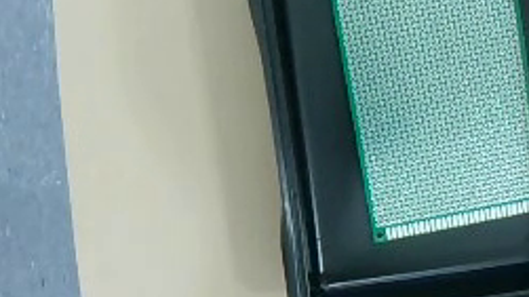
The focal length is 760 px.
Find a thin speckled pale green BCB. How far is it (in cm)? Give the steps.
Position in the image: (435, 91)
Edges: (351, 108), (527, 78)
Size in the image = √((527 − 351)² + (108 − 78)²) = 179 px
True size ≈ 7.9 cm
Distance = focal length × true size / size in the image = 760 × 7.9 / 179 = 33.5 cm
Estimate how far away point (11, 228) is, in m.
1.226
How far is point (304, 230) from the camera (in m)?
0.318
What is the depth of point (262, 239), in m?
0.338
